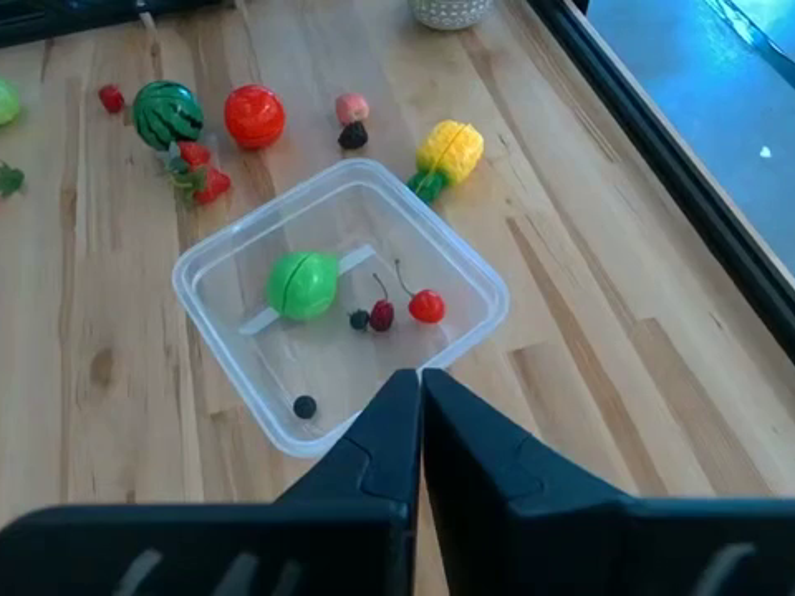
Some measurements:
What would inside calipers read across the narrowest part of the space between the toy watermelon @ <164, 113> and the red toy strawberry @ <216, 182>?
39 millimeters
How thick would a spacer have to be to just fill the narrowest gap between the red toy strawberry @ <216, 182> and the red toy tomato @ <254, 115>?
37 millimeters
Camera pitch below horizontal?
60°
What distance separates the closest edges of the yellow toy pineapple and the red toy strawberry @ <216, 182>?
156 millimeters
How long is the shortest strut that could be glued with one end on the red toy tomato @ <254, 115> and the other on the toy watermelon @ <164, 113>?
22 millimeters
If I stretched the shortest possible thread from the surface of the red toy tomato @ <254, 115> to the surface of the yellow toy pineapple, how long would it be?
126 millimeters
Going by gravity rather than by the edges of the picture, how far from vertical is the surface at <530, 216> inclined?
90°
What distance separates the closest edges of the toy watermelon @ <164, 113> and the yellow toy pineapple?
194 millimeters
